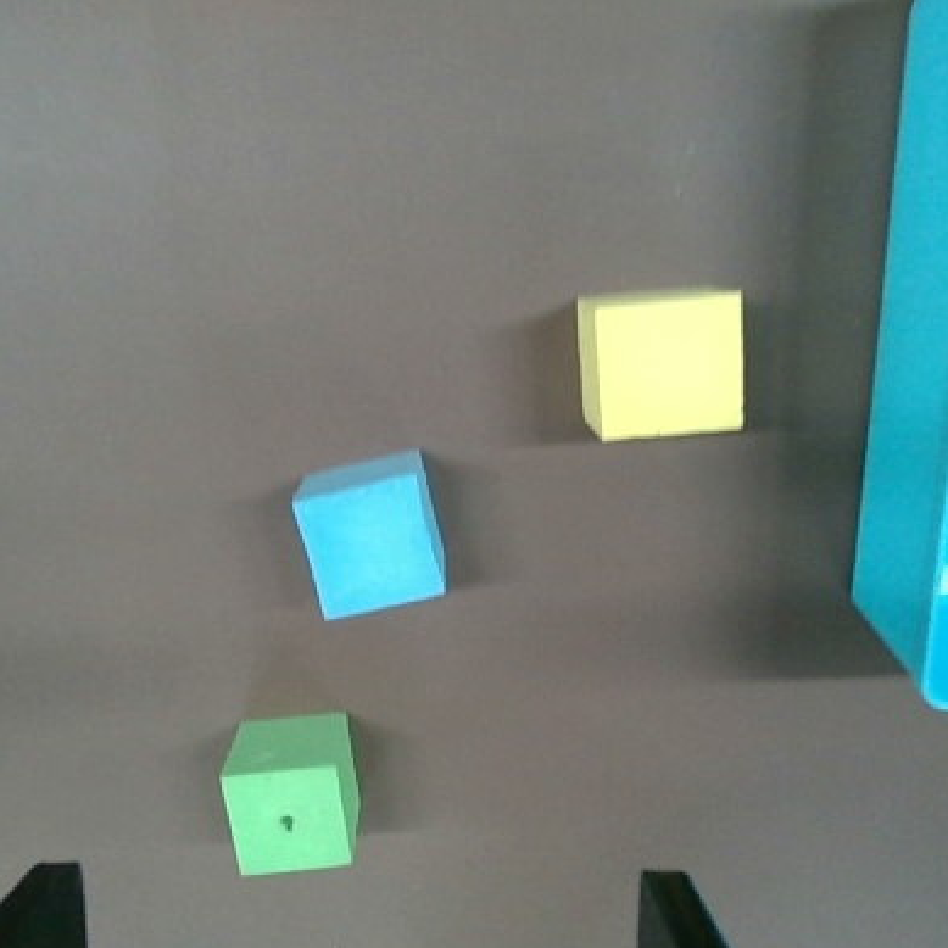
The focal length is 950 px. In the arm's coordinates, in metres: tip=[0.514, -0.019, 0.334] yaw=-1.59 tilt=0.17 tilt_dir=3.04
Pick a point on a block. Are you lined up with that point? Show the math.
Block: at (364, 512)
Where the gripper would land: (410, 503)
Gap right in the image ≈ -0.021 m
Gap up in the image ≈ -0.003 m
Image right, in the arm's axes = (cos(yaw), sin(yaw)) = (cos(-1.59), sin(-1.59)) = (-0.019, -1.000)
Image up, in the arm's axes = (-sin(yaw), cos(yaw)) = (1.000, -0.019)
Move = gap right * image right + gap up * image up = -0.021 * (-0.019, -1.000) + (-0.003) * (1.000, -0.019) = (-0.003, 0.021) m
Target = tip + move = (0.514, -0.019) + (-0.003, 0.021) = (0.511, 0.002) m
Length of the move = sqrt((-0.003)^2 + 0.021^2) = 0.021 m
Lined up (within 0.02 m)? 0.021 >= 0.02, so no
